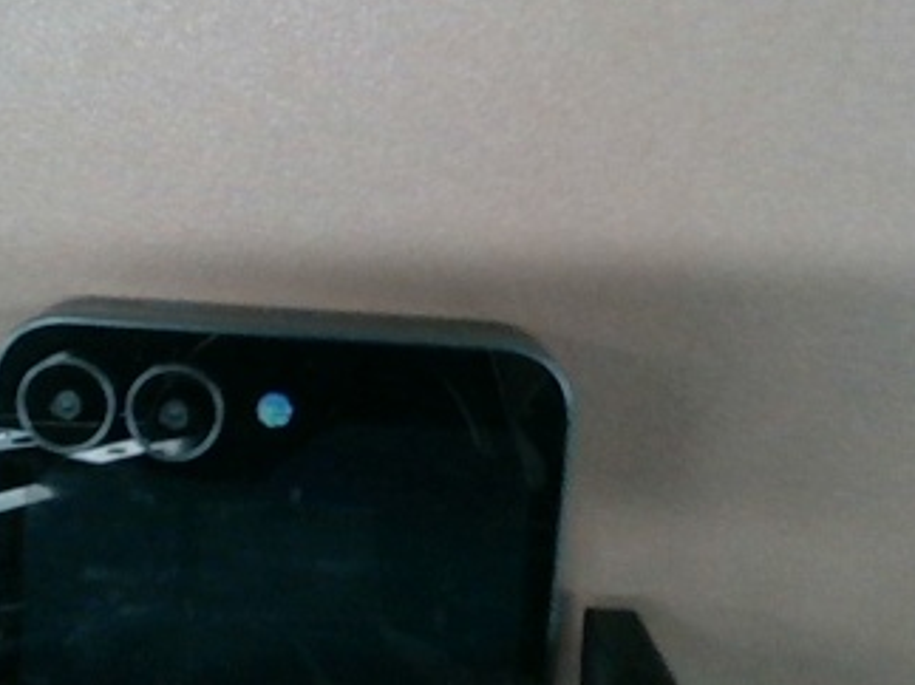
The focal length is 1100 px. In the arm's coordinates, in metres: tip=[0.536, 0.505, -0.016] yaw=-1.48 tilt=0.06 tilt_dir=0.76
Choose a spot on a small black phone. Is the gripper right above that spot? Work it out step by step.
Small black phone: pixel (270, 598)
Going straight down, the gripper lands at: (269, 635)
Error right in the image ~ 0.004 m
Error up in the image ~ 0.017 m
Image right, in the arm's axes = (cos(yaw), sin(yaw)) = (cos(-1.48), sin(-1.48)) = (0.091, -0.996)
Image up, in the arm's axes = (-sin(yaw), cos(yaw)) = (0.996, 0.091)
Move = error right * image right + error up * image up = 0.004 * (0.091, -0.996) + 0.017 * (0.996, 0.091) = (0.017, -0.002) m
Target = tip + move = (0.536, 0.505) + (0.017, -0.002) = (0.553, 0.503) m
Distance to move = sqrt(0.017**2 + (-0.002)**2) = 0.017 m
Lined up (within 0.02 m)? 0.017 < 0.02, so yes
